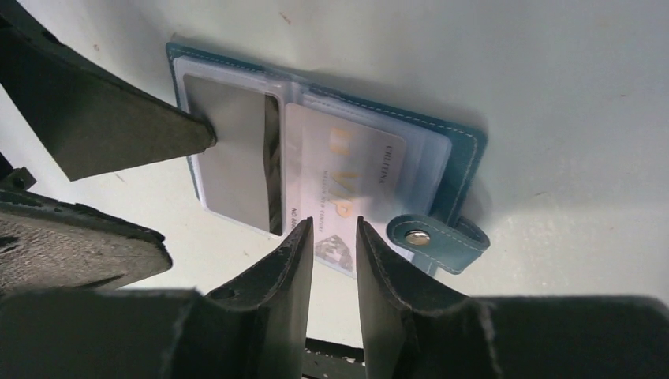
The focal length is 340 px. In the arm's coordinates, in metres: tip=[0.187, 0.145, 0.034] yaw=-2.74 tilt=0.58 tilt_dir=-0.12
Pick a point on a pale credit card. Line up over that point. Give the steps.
Pale credit card: pixel (345, 157)
Going straight down, the gripper lands at: (348, 210)
Gap right in the picture: about -0.004 m
Gap up in the picture: about 0.028 m
Picture right, in the arm's axes = (cos(yaw), sin(yaw)) = (cos(-2.74), sin(-2.74)) = (-0.920, -0.391)
Picture up, in the arm's axes = (-sin(yaw), cos(yaw)) = (0.391, -0.920)
Move = gap right * picture right + gap up * picture up = -0.004 * (-0.920, -0.391) + 0.028 * (0.391, -0.920) = (0.015, -0.024) m
New position = tip + move = (0.187, 0.145) + (0.015, -0.024) = (0.202, 0.121) m
Distance to move = sqrt(0.015^2 + (-0.024)^2) = 0.028 m
Lined up before moving (within 0.02 m)? 0.028 >= 0.02, so no
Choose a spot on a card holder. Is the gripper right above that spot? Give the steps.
Card holder: pixel (438, 148)
Going straight down, the gripper lands at: (348, 210)
Gap right in the picture: about 0.033 m
Gap up in the picture: about 0.040 m
Picture right, in the arm's axes = (cos(yaw), sin(yaw)) = (cos(-2.74), sin(-2.74)) = (-0.920, -0.391)
Picture up, in the arm's axes = (-sin(yaw), cos(yaw)) = (0.391, -0.920)
Move = gap right * picture right + gap up * picture up = 0.033 * (-0.920, -0.391) + 0.040 * (0.391, -0.920) = (-0.015, -0.050) m
New position = tip + move = (0.187, 0.145) + (-0.015, -0.050) = (0.172, 0.095) m
Distance to move = sqrt((-0.015)^2 + (-0.050)^2) = 0.052 m
Lined up (within 0.02 m)? 0.052 >= 0.02, so no
